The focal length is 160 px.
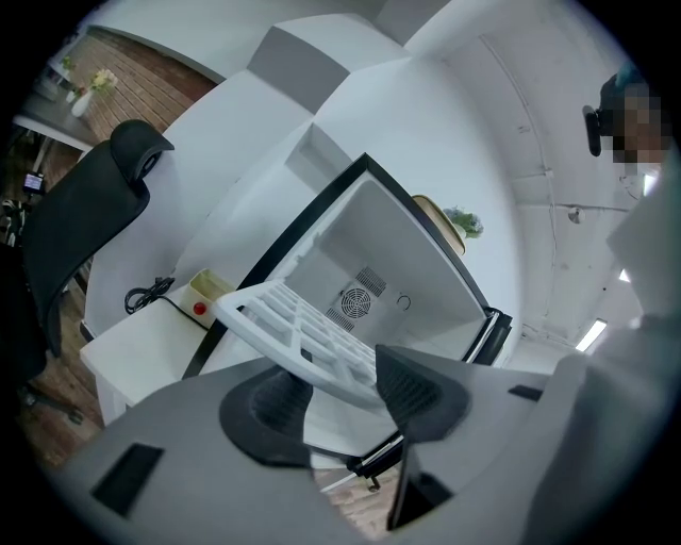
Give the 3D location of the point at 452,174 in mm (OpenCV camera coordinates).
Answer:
(661, -571, 751)

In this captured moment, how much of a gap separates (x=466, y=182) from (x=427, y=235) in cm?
104.0

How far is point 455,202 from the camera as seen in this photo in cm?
79.2

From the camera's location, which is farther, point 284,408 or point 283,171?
point 283,171

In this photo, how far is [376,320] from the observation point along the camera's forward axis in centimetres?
43.3

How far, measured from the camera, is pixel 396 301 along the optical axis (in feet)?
1.450

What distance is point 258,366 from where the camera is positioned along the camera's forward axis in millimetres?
63

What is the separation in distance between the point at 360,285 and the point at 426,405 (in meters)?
0.368

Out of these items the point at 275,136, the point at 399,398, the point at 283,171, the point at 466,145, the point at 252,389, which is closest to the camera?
the point at 252,389

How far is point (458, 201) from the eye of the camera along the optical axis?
0.797 m

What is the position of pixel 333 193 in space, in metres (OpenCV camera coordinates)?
(-0.009, -0.098, 0.192)

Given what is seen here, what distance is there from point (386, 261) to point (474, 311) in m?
0.225

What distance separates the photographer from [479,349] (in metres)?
0.242

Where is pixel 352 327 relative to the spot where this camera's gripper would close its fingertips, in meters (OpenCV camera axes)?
(0.024, 0.101, 0.309)

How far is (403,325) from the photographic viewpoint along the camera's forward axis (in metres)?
0.445

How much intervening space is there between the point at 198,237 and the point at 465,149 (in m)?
1.539

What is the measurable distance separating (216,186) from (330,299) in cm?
49.4

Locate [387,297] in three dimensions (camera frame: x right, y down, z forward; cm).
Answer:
(13.2, 7.6, 43.7)

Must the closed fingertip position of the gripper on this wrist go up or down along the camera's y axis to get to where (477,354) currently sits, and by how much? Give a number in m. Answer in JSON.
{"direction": "down", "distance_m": 0.114}

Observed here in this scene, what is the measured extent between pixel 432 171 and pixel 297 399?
39.14 inches

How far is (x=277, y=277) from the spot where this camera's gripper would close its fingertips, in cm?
12.8

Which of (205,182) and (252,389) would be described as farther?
(205,182)

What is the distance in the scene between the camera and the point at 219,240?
1.821 ft

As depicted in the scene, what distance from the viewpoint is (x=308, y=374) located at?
0.212ft

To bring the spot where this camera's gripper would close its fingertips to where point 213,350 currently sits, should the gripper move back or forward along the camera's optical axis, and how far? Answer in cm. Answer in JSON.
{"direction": "forward", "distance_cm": 6.0}

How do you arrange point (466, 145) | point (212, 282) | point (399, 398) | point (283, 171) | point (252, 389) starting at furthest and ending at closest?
1. point (466, 145)
2. point (283, 171)
3. point (212, 282)
4. point (399, 398)
5. point (252, 389)

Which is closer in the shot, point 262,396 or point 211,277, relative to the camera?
point 262,396
